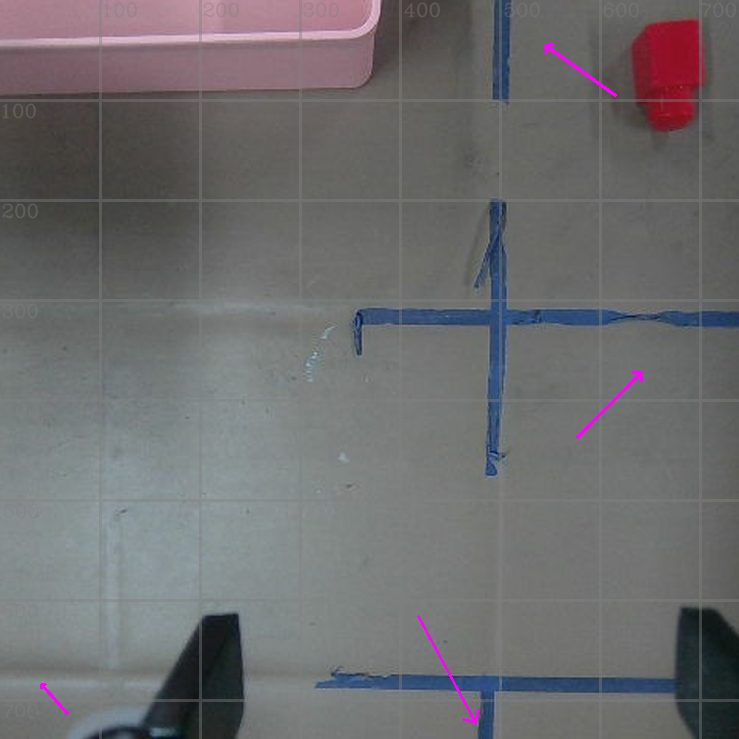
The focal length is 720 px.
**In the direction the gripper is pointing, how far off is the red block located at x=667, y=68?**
27.3 cm.

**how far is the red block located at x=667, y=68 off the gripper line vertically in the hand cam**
A correction of 20.5 cm up.

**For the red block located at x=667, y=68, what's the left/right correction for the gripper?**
About 13.8 cm right.

